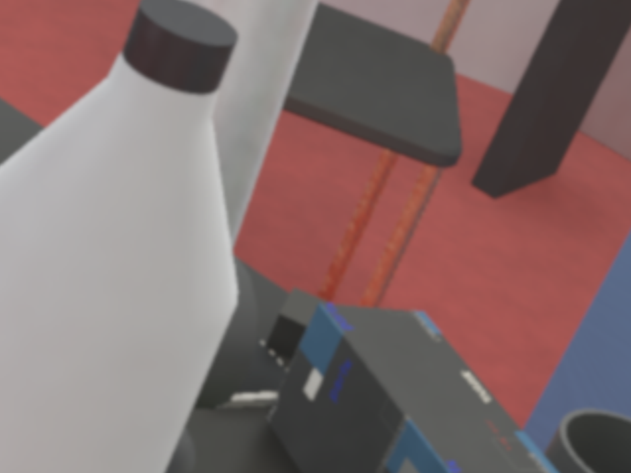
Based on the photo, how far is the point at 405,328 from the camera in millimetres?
939

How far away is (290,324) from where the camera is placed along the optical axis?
3.344 feet

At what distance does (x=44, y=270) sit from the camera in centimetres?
50.7

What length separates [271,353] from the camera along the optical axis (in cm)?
100.7

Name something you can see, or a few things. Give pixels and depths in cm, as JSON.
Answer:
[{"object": "bottle", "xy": [28, 436], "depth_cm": 52.3}, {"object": "box", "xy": [411, 454], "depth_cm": 85.4}]

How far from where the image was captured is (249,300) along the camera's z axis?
804 millimetres

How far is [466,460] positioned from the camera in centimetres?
84.5

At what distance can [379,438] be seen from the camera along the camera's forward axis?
87.5cm
